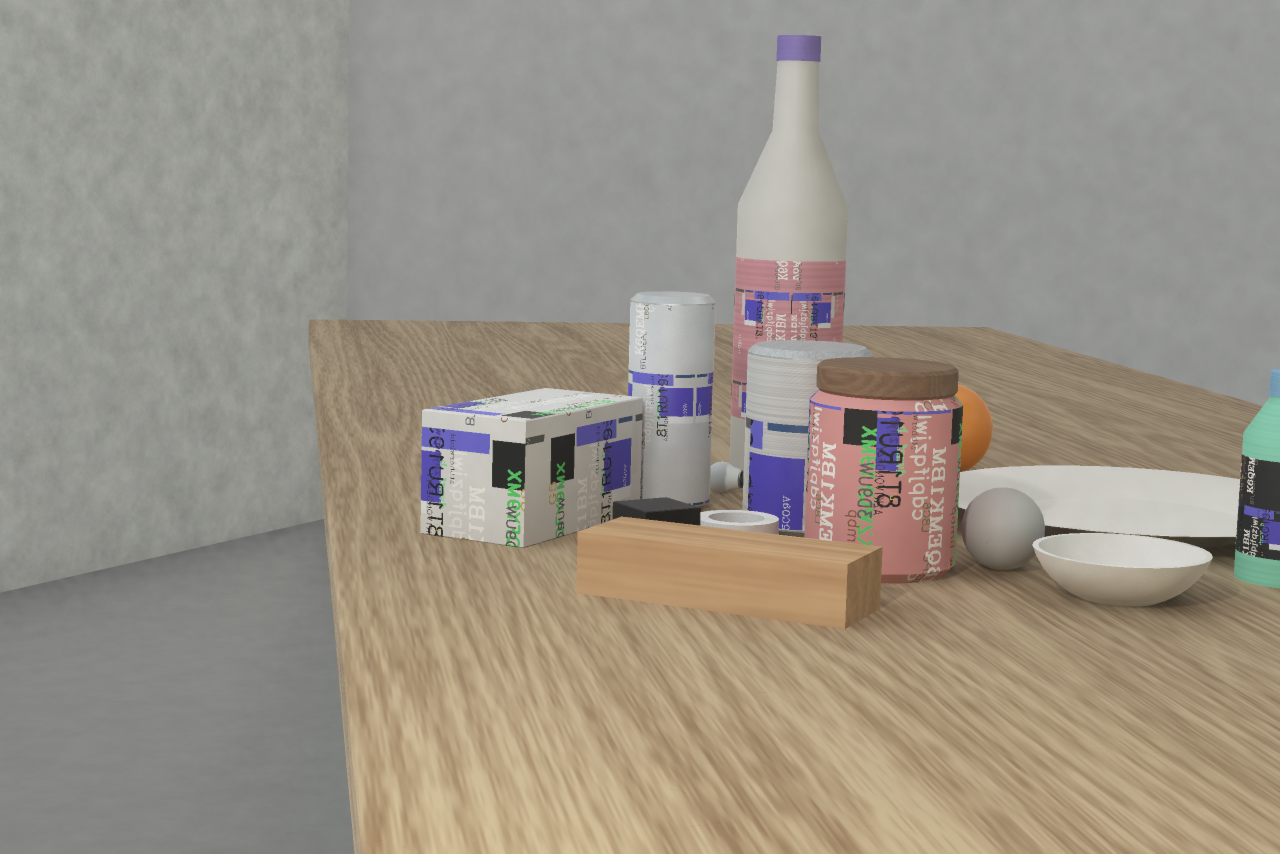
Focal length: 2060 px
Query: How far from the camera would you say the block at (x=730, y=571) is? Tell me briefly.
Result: 3.3 feet or so.
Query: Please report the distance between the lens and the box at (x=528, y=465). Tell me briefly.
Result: Somewhere near 3.8 feet.
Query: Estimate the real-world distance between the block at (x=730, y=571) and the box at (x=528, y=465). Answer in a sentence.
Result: They're about 0.6 feet apart.
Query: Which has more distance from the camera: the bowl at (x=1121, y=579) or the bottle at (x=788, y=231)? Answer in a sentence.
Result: I'd go with the bottle.
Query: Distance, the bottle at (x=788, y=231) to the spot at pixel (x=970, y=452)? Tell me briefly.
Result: About 0.7 feet, straight-line.
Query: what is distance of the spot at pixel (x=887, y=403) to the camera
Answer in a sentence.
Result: I'd estimate 3.5 feet.
